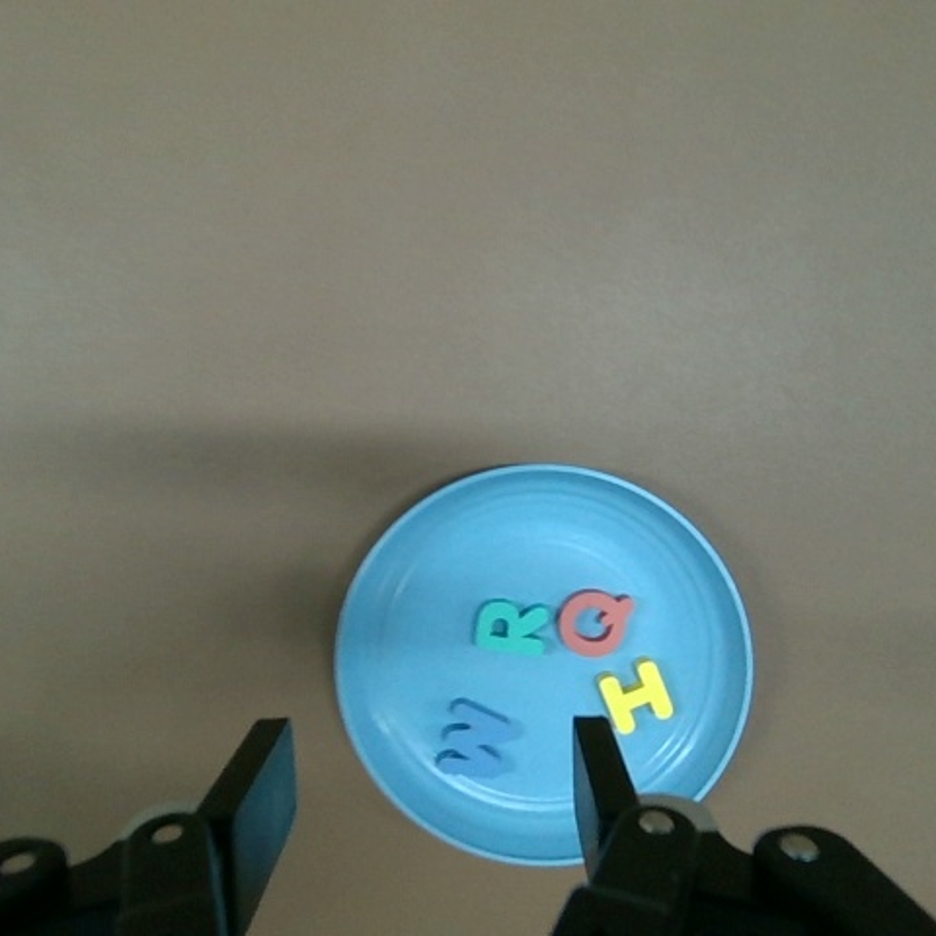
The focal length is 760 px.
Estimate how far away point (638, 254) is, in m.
0.360
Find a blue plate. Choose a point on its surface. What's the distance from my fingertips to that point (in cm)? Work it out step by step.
Where the fingertips would meet: pixel (432, 745), depth: about 16.4 cm
Blue plate: pixel (541, 595), depth: about 37.3 cm
Ahead = object depth - fingertip depth = 37.3 - 16.4 = 20.9 cm
Right of the fingertips: about 4.0 cm
Down from the fingertips: about 0.2 cm
Total distance = sqrt(ahead^2 + right^2 + down^2) = sqrt(20.9^2 + 4.0^2 + 0.2^2) = 21.3 cm
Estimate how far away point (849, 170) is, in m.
0.351
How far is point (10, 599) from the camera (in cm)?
39.2
